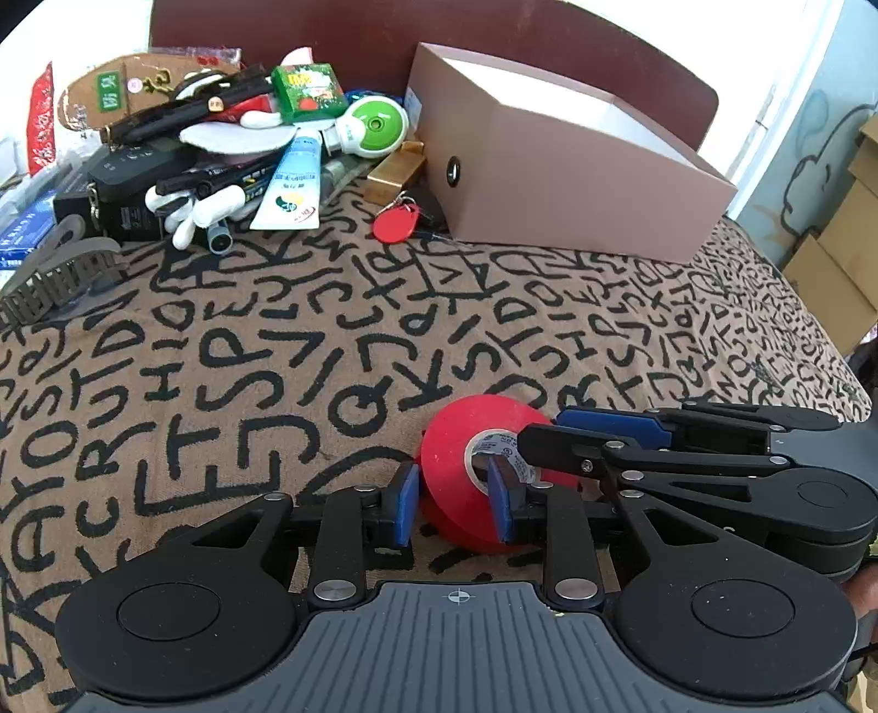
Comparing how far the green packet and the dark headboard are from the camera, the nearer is the green packet.
